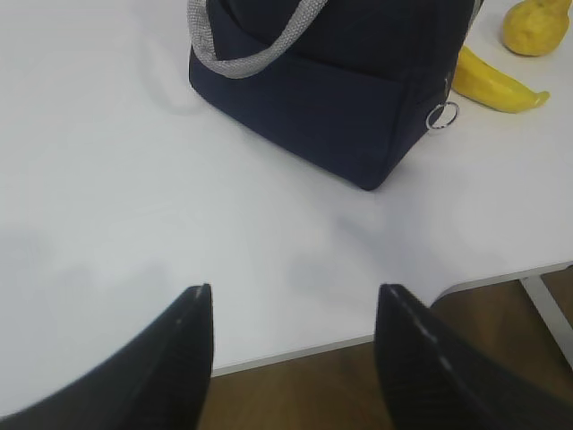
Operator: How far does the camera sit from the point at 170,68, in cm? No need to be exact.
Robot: Approx. 45 cm
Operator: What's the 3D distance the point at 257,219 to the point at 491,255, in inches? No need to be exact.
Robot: Approx. 7 in
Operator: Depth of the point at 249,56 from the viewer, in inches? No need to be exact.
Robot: Approx. 12 in
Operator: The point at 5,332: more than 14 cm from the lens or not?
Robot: Yes
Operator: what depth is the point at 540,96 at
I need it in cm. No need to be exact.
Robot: Approx. 43 cm
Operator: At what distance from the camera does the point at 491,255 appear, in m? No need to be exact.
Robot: Approx. 0.33 m
